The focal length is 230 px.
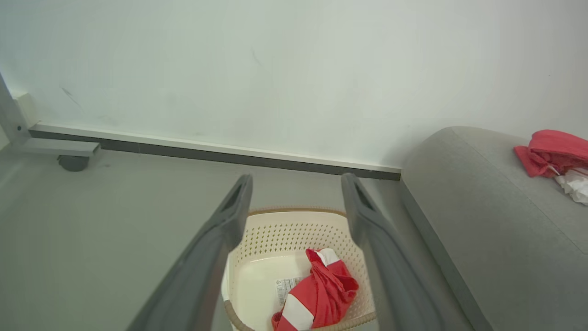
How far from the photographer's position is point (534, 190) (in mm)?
437

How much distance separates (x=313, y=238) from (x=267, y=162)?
320mm

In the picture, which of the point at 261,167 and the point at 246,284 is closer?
the point at 246,284

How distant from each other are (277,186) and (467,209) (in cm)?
50.8

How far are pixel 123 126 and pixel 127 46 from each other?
0.219 metres

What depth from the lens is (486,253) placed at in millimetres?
461

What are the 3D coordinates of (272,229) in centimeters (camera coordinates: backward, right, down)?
(-50.2, -5.1, 11.8)

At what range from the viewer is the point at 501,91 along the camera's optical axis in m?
0.703

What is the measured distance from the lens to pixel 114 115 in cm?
58.2

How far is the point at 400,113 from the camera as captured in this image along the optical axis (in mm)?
710

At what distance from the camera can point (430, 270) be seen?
58.2 cm

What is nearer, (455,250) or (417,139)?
(455,250)

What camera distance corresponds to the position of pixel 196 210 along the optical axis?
1.894 feet

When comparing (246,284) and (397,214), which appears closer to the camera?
(246,284)

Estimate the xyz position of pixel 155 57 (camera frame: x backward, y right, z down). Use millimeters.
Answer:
(-514, -332, -285)

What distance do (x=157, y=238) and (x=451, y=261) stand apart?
2.313 ft

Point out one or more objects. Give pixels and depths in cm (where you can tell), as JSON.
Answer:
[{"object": "basket", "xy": [294, 232], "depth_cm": 52.8}, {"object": "white cloth", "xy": [573, 184]}]

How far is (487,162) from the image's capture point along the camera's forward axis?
518 mm
